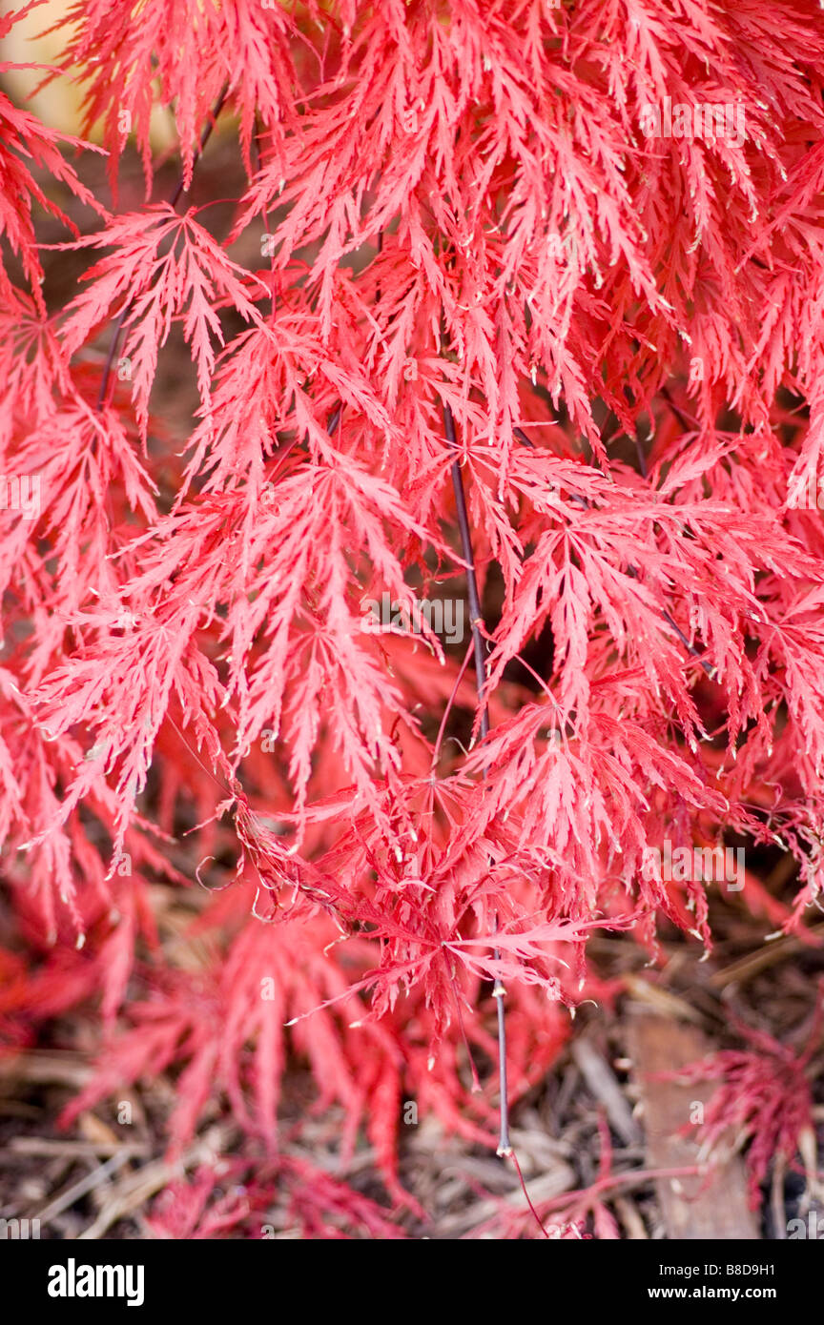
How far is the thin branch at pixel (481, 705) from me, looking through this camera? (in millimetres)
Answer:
Approximately 519mm.
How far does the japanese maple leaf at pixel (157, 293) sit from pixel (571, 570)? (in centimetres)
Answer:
Approximately 16cm.
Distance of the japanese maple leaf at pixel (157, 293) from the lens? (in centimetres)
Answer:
Approximately 52cm.
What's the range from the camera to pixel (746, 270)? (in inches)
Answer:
Approximately 21in.
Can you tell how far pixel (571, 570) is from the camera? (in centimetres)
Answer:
Approximately 51cm.
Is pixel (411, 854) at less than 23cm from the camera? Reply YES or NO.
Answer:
NO.
